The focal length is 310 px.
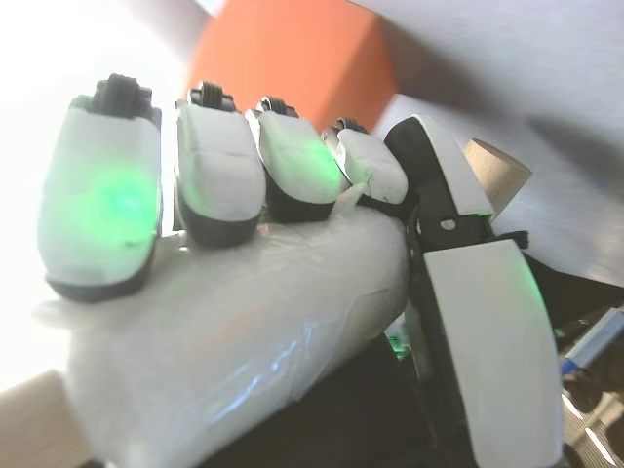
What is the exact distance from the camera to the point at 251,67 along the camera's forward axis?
0.539ft

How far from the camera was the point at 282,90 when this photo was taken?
161mm

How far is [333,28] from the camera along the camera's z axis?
14.8 centimetres

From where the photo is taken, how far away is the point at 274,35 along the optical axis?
0.158m

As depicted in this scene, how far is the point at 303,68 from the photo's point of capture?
0.512ft

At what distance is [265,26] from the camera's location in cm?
15.8

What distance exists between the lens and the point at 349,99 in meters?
0.169

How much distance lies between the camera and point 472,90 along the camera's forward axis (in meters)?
0.152
